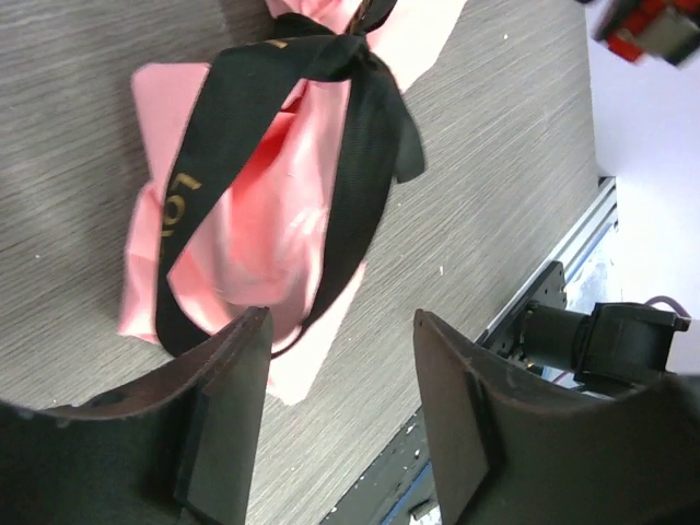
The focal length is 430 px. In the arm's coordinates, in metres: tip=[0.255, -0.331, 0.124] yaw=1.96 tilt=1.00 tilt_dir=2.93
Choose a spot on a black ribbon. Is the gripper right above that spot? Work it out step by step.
Black ribbon: at (389, 137)
Going straight down, the gripper lands at: (210, 282)
Offset right in the image ≈ 0.045 m
Offset up in the image ≈ 0.069 m
Image right, in the arm's axes = (cos(yaw), sin(yaw)) = (cos(1.96), sin(1.96)) = (-0.379, 0.925)
Image up, in the arm's axes = (-sin(yaw), cos(yaw)) = (-0.925, -0.379)
Move = offset right · image right + offset up · image up = 0.045 · (-0.379, 0.925) + 0.069 · (-0.925, -0.379) = (-0.081, 0.015) m
Goal = tip + move = (0.255, -0.331) + (-0.081, 0.015) = (0.174, -0.316) m
Distance to move = √((-0.081)² + 0.015²) = 0.082 m
Lined up (within 0.02 m)? 0.082 ≥ 0.02, so no
